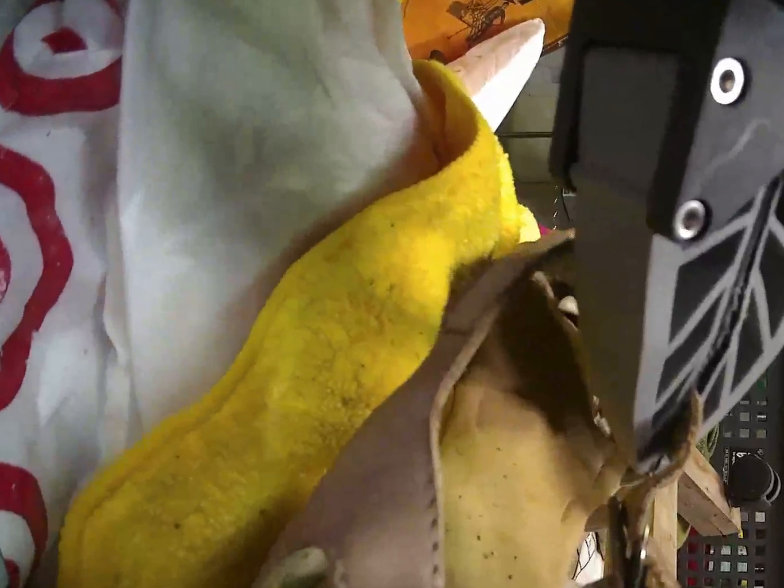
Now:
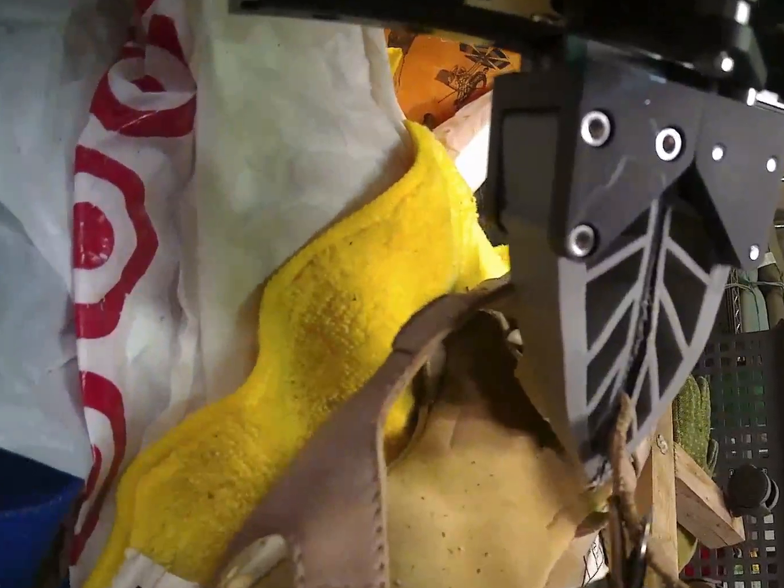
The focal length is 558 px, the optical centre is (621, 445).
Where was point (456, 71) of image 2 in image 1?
[471, 4]
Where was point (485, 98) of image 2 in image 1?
[505, 36]
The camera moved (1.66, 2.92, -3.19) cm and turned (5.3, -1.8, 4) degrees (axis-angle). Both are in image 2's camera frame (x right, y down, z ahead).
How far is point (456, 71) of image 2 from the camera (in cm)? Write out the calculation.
Same point in image 1: (471, 4)
Lens distortion: too large to triangulate
Depth ≈ 32.4 cm
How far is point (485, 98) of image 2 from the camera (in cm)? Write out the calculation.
Same point in image 1: (505, 36)
Lens distortion: too large to triangulate
Depth ≈ 34.7 cm
